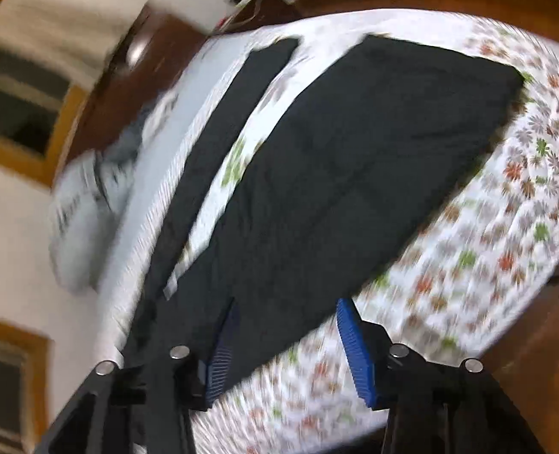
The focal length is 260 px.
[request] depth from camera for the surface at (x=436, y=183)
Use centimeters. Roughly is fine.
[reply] 14 cm
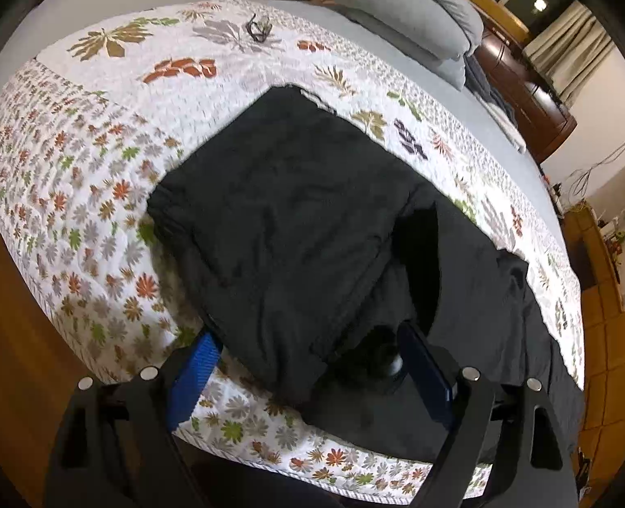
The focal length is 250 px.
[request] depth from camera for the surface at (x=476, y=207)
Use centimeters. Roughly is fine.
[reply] 37 cm
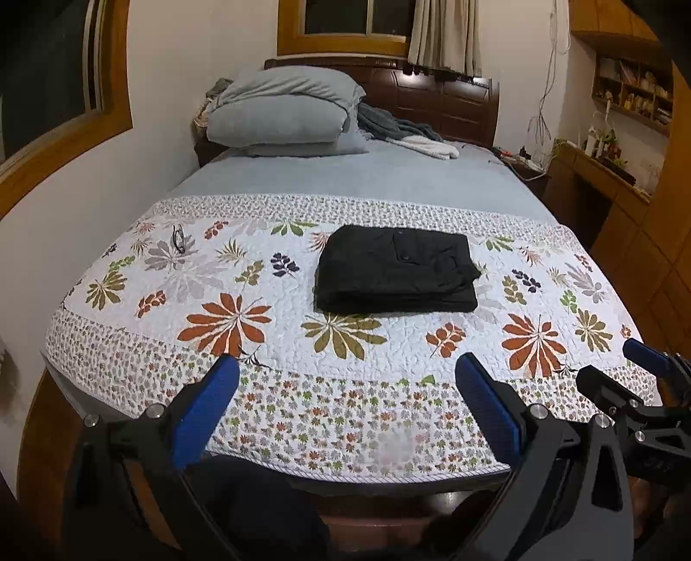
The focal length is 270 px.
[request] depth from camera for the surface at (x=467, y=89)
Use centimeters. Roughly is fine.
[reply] 147 cm
